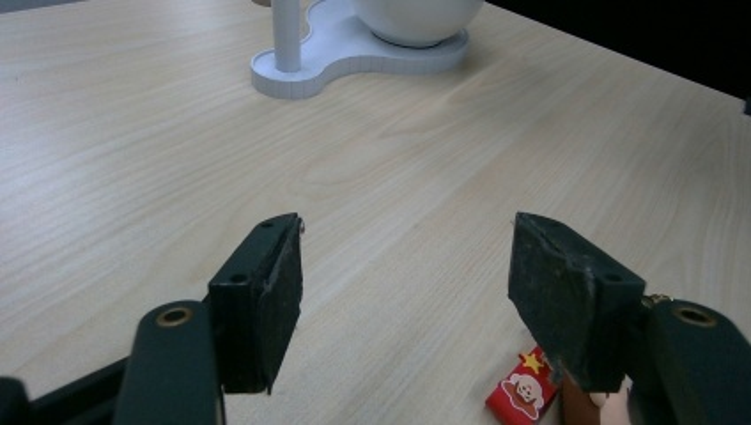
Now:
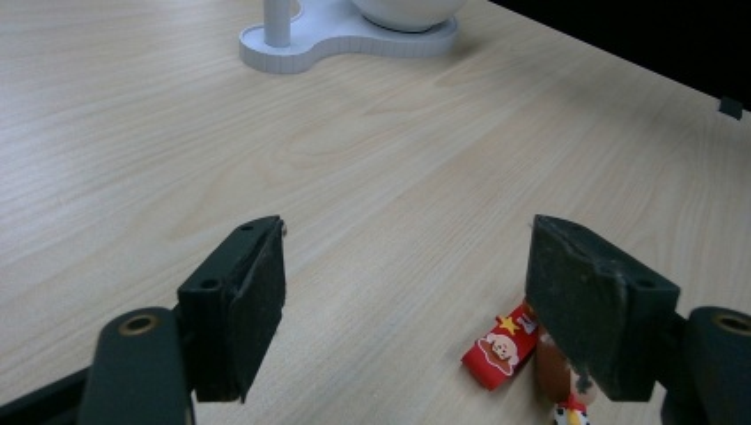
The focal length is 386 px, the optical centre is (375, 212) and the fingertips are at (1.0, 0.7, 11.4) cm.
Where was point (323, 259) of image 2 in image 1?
[342, 296]
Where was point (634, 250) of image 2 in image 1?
[659, 272]
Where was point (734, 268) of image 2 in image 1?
out of view
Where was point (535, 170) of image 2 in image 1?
[553, 190]
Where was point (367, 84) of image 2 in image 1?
[379, 105]
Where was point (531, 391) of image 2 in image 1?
out of view
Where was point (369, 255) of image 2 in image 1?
[388, 290]
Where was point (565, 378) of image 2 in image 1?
[594, 421]
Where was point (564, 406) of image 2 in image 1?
out of view
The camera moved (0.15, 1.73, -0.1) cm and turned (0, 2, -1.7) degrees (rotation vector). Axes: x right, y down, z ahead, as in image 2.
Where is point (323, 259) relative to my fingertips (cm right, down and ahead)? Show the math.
Match in image 1: (342, 296)
Lens distortion: small
With the camera's turn undone = (342, 296) rotated by (0, -2, 1.7) degrees = (326, 295)
Parallax in y = 295 - 259 = 36 px
Pixels from centre = 295 - 212 = 83 px
Depth = (focal length * move down - pixels from centre * move ahead) / parallax = (386 * 1.73 - 83 * (-0.1)) / 36 = (667.78 - (-8.3)) / 36 = 676.08 / 36 = 18.8 cm
Right of the camera = (x - centre x) * depth / focal length = (323 - 375) * 18.8 / 386 = -2.5 cm
Down from the camera = (y - centre y) * depth / focal length = (259 - 212) * 18.8 / 386 = 2.3 cm
From the fingertips = (right, down, depth) - fingertips = (-2.5, 2.3, 18.8) - (1.0, 0.7, 11.4) = (-3.5, 1.6, 7.4) cm
Would the fingertips close on that exact spot? no
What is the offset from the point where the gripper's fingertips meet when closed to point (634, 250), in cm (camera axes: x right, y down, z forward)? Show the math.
Match in image 1: (659, 272)
Lens distortion: small
With the camera's turn undone = (659, 272) rotated by (0, -2, 1.7) degrees = (637, 279)
Parallax in y = 279 - 250 = 29 px
Pixels from centre = 279 - 212 = 67 px
Depth = (focal length * move down - pixels from centre * move ahead) / parallax = (386 * 1.73 - 67 * (-0.1)) / 29 = (667.78 - (-6.7)) / 29 = 674.48 / 29 = 23.3 cm
Right of the camera: about 15.8 cm
Down from the camera: about 2.3 cm
From the fingertips = (right, down, depth) - fingertips = (15.8, 2.3, 23.3) - (1.0, 0.7, 11.4) = (14.8, 1.6, 11.9) cm
Would the fingertips close on that exact spot? no
